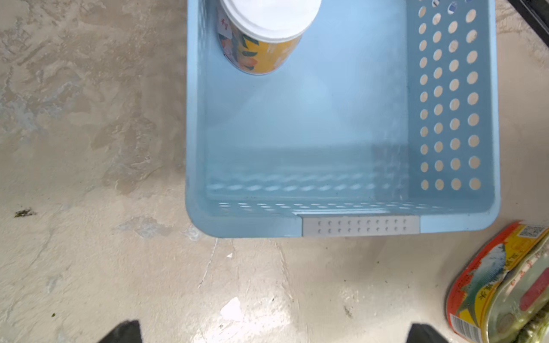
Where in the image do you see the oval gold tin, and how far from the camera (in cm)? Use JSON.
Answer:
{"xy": [521, 294], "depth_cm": 25.0}

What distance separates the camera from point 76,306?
0.697ft

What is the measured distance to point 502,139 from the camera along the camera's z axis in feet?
0.997

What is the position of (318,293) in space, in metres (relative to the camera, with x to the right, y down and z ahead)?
(0.039, 0.101, 0.252)

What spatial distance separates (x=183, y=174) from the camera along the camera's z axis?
9.18 inches

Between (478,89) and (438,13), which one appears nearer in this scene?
(478,89)

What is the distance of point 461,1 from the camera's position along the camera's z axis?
237 millimetres

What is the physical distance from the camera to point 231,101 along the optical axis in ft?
0.794

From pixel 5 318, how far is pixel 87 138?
130 mm

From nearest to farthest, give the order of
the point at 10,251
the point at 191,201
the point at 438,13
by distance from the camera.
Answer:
the point at 191,201 → the point at 10,251 → the point at 438,13

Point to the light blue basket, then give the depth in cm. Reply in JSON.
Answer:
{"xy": [452, 103], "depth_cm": 23.7}

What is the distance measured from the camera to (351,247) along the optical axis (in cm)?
26.1

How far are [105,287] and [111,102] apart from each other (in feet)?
0.429

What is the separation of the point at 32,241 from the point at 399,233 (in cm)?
25.3

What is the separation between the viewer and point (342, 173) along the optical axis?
0.261 m

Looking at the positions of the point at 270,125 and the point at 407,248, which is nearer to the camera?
the point at 270,125

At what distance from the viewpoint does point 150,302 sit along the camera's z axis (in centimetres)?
22.3

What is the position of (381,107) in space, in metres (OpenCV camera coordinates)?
(0.102, -0.057, 0.274)

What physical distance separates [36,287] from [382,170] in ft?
0.948
